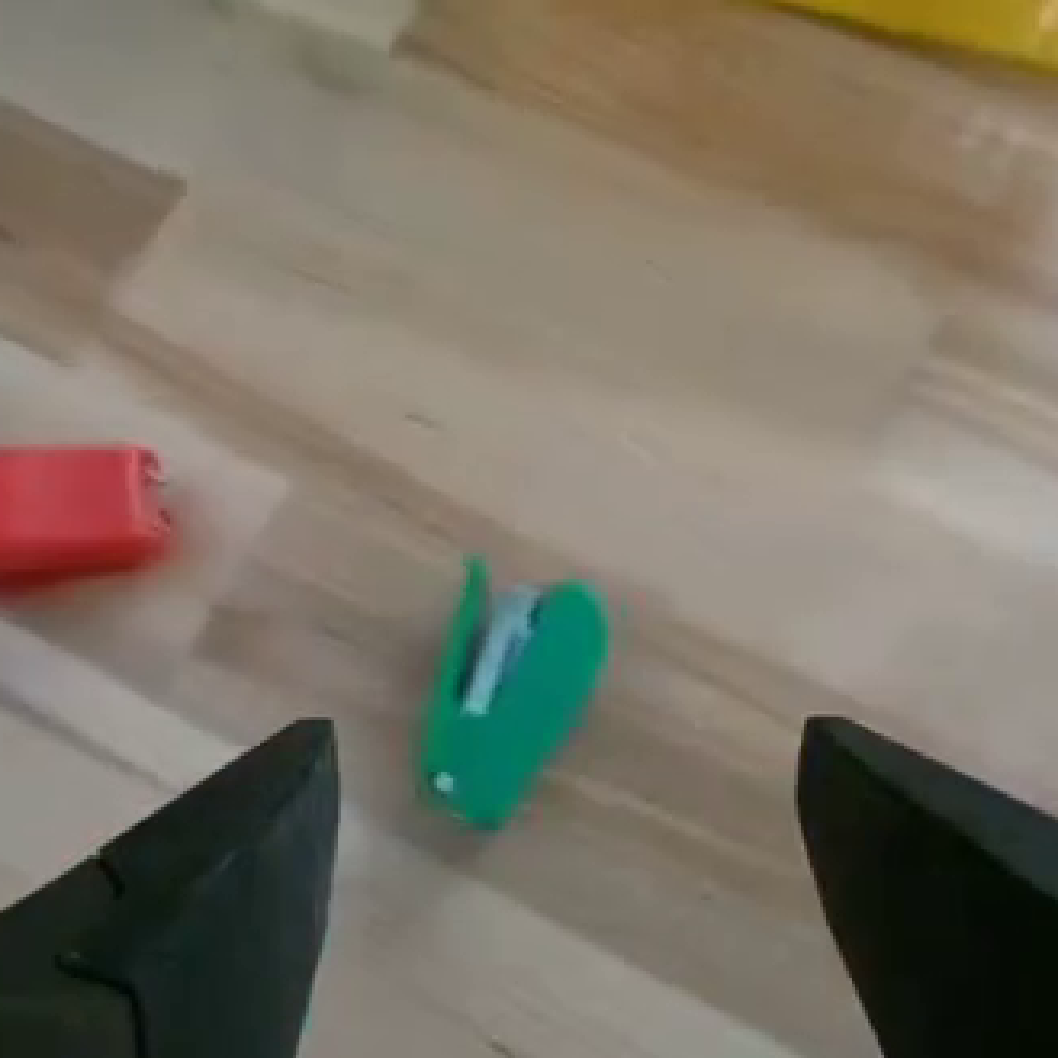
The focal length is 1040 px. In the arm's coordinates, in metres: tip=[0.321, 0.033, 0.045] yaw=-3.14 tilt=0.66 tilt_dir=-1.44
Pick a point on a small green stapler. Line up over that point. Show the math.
Small green stapler: pixel (525, 644)
Where the gripper would land: (591, 805)
Gap right in the picture ≈ -0.009 m
Gap up in the picture ≈ 0.022 m
Picture right, in the arm's axes = (cos(yaw), sin(yaw)) = (cos(-3.14), sin(-3.14)) = (-1.000, -0.002)
Picture up, in the arm's axes = (-sin(yaw), cos(yaw)) = (0.002, -1.000)
Move = gap right × picture right + gap up × picture up = -0.009 × (-1.000, -0.002) + 0.022 × (0.002, -1.000) = (0.009, -0.022) m
Target = tip + move = (0.321, 0.033) + (0.009, -0.022) = (0.330, 0.011) m
Length of the move = √(0.009² + (-0.022)²) = 0.024 m
Already lined up (within 0.02 m)? 0.024 ≥ 0.02, so no
